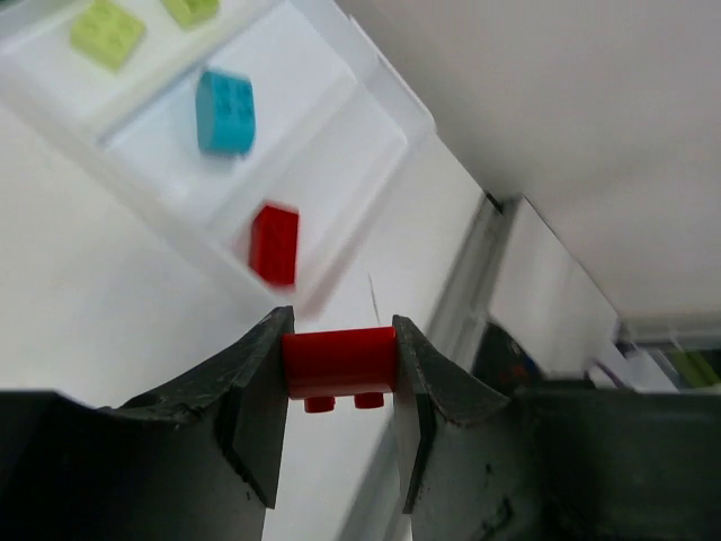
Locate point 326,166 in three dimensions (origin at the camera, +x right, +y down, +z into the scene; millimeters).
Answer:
(-32, -100, 408)

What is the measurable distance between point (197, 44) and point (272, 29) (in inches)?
3.12

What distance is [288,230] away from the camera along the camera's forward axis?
1.129ft

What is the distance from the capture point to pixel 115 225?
294 millimetres

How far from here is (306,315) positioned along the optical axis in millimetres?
364

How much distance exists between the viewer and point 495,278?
526mm

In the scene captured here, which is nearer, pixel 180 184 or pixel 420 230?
pixel 180 184

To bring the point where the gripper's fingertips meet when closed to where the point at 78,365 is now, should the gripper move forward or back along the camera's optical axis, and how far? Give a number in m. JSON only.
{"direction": "forward", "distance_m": 0.117}

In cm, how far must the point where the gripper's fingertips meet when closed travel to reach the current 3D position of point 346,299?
24.7

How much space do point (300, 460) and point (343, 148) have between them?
0.279 m

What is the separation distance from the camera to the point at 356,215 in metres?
0.419

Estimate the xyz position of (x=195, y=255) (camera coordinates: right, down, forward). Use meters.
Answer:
(-0.117, -0.014, 0.313)

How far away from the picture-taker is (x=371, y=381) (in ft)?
0.405

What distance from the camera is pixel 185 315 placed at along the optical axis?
0.310 m

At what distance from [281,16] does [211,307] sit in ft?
0.918

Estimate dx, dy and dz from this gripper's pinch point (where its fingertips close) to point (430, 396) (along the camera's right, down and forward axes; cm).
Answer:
(1.9, 0.5, -7.0)

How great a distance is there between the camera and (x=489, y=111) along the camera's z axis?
1.701 feet

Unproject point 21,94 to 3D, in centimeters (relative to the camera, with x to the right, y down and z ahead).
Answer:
(-20.8, -11.1, 26.9)

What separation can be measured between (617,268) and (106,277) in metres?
0.624

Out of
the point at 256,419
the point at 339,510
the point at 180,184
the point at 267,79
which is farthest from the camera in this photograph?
the point at 267,79

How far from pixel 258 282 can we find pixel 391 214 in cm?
18.9

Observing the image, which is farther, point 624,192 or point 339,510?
point 624,192

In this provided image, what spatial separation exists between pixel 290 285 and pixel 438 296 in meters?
0.193

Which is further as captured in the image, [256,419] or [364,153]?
[364,153]

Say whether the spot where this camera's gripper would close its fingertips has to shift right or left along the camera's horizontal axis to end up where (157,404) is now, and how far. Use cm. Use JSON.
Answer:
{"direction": "left", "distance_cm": 2.7}

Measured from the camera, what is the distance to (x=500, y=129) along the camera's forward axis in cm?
53.0

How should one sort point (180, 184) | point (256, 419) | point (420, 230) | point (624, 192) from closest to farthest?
point (256, 419), point (180, 184), point (420, 230), point (624, 192)
